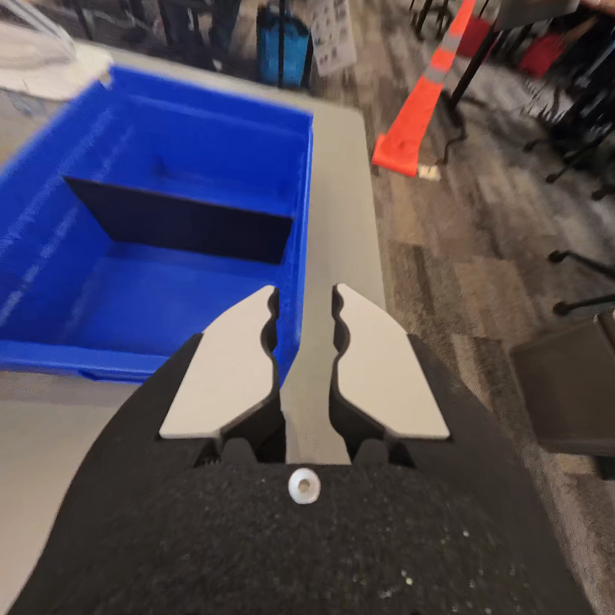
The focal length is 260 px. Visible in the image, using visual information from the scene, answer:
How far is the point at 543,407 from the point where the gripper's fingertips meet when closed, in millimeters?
1296

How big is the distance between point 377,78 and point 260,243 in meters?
2.882

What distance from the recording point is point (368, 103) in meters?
2.020

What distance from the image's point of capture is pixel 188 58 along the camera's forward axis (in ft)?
5.536

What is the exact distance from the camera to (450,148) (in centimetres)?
194.4

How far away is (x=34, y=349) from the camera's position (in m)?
0.176

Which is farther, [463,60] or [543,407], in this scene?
[463,60]

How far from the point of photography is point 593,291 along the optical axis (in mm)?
1454

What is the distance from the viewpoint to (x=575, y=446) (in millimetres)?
882

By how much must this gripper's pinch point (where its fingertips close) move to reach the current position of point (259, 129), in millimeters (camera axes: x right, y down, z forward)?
(-56, -200, 161)

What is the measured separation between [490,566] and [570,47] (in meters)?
5.500

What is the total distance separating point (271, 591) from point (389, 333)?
74 mm

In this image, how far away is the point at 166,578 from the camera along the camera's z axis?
39 mm

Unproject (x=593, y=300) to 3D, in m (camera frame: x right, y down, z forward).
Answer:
(1.372, -0.035, 1.239)

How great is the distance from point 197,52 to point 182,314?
224.1 cm

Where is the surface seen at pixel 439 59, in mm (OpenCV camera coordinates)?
(657, -1232, 1280)

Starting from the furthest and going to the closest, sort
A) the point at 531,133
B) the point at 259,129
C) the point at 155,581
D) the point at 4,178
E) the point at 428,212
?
the point at 531,133
the point at 428,212
the point at 259,129
the point at 4,178
the point at 155,581

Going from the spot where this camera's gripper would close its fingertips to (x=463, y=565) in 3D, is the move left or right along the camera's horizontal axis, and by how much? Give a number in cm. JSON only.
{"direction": "right", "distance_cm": 2.5}

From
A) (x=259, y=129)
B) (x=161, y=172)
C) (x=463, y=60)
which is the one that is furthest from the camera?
(x=463, y=60)

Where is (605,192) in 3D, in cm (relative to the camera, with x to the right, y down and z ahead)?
(221.5, -85.3, 191.8)

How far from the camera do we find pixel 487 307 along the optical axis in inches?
49.73

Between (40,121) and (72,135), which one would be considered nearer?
(72,135)

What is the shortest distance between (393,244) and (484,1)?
15.614 ft

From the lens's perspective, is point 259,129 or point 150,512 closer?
point 150,512

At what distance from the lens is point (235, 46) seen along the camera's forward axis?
2.017m

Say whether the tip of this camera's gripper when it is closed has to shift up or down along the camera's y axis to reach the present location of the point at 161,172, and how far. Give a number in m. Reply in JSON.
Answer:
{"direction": "up", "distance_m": 0.171}

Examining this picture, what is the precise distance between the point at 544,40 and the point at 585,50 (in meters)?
0.795
